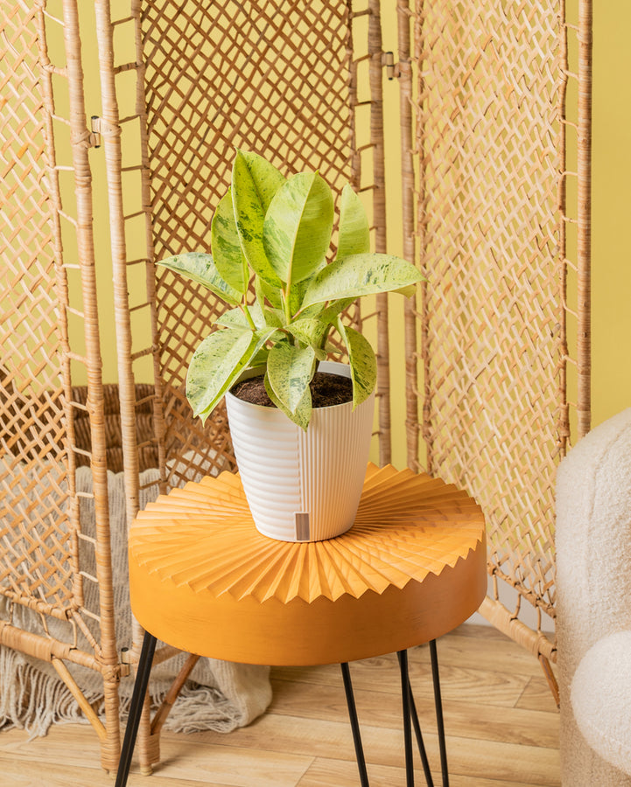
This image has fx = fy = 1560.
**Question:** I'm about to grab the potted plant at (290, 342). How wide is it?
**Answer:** 0.23 m.

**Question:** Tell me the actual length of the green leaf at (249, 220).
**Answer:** 0.14 m.

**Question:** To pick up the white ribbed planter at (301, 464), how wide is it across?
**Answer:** 0.14 m.

